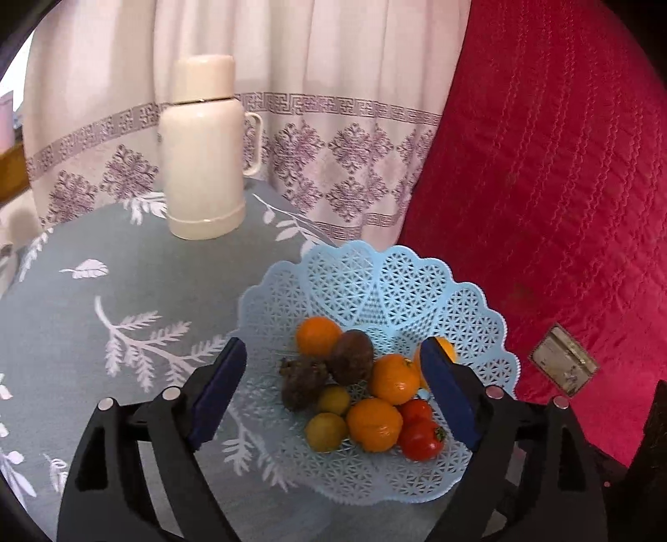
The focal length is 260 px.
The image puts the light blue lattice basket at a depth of 0.244m.
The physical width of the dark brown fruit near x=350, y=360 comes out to 0.033m.
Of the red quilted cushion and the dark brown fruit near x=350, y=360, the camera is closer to the dark brown fruit.
